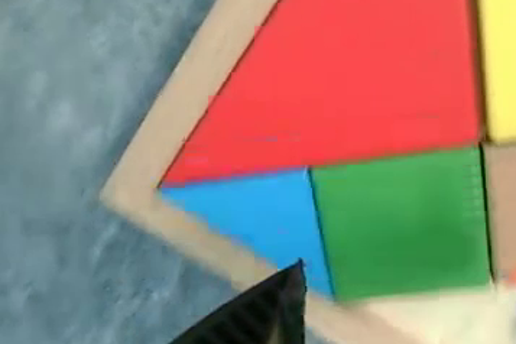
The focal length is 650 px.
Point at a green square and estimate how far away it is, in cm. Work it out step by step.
Position in the image: (402, 217)
Opposite edges: (323, 233), (484, 215)
Size in the image = √((484 - 323)² + (233 - 215)²) = 162 px
True size ≈ 3.5 cm
Depth = focal length · true size / size in the image = 650 · 3.5 / 162 = 14.0 cm
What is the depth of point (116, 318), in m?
0.17
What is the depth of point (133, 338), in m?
0.17
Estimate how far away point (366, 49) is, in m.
0.13
